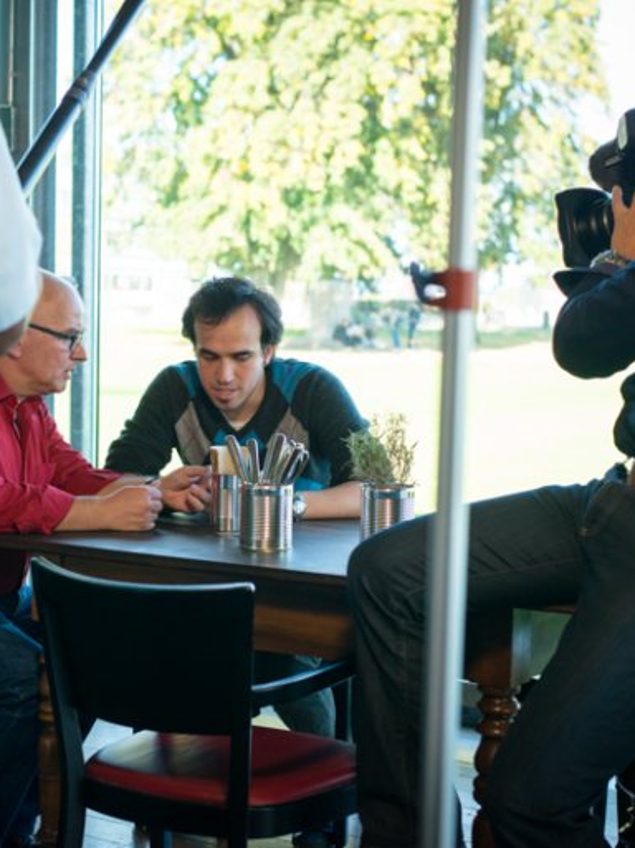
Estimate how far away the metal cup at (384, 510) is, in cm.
238.5
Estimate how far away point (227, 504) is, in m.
2.539
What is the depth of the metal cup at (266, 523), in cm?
235.4
